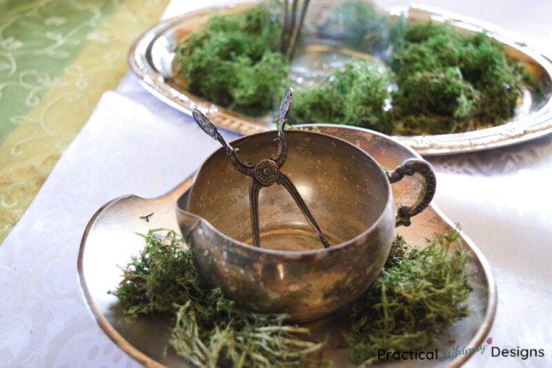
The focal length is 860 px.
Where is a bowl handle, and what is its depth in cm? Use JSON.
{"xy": [425, 191], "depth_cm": 43.8}
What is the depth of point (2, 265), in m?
0.509
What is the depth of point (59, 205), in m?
0.556
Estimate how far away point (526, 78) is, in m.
0.674
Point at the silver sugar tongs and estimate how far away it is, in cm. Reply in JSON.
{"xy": [264, 168], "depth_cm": 45.7}
